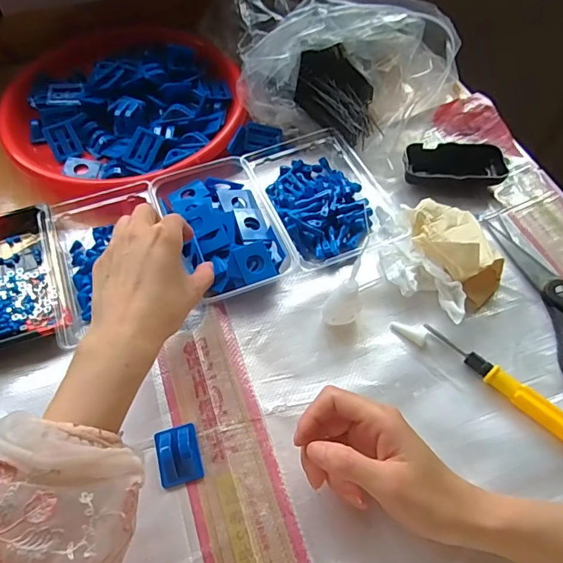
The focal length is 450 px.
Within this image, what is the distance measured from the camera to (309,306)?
0.440 meters

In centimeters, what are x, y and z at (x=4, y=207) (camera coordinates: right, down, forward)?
(-32.1, -8.6, 50.7)

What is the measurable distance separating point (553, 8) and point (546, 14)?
2.2 cm

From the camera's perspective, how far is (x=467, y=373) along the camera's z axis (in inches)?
16.04

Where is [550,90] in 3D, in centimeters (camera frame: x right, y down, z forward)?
(79.6, -56.7, 139.3)

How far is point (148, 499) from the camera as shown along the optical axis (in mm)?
345

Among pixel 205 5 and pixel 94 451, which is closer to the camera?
pixel 94 451

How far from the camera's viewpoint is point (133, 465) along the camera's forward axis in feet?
0.867

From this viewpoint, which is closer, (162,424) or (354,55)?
(162,424)

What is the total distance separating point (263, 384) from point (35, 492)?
0.204 meters

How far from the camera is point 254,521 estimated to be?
13.33 inches

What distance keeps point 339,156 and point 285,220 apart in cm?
12.5

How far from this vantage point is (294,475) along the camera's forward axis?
356mm

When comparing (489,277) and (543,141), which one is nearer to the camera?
(489,277)

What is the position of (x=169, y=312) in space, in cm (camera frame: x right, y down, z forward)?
(-8.1, 2.2, 32.2)

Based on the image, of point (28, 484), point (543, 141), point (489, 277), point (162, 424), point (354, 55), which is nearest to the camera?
point (28, 484)

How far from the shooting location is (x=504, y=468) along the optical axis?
0.371 m

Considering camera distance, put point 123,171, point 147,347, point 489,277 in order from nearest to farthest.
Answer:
1. point 147,347
2. point 489,277
3. point 123,171

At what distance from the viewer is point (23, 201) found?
51.3 centimetres

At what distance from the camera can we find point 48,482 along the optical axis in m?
0.233

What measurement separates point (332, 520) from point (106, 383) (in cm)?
19.9

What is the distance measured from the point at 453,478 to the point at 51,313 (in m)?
0.377

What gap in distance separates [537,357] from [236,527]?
0.304 meters
